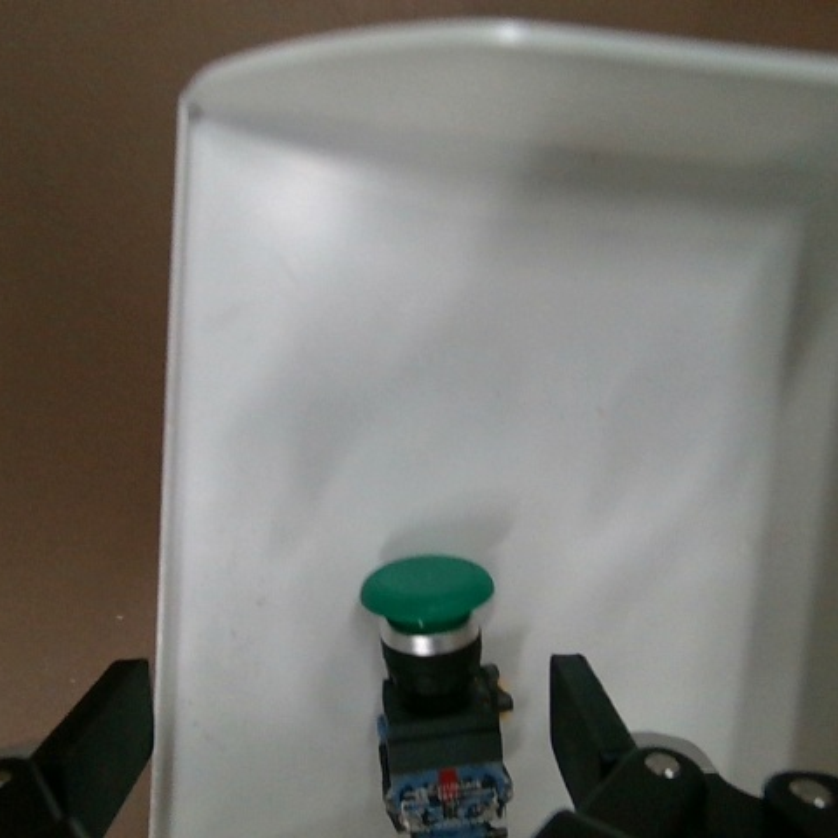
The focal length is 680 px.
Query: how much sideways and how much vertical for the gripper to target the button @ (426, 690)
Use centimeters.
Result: right 2.0 cm, down 1.9 cm
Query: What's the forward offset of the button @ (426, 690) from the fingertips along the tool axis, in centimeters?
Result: 2.3 cm
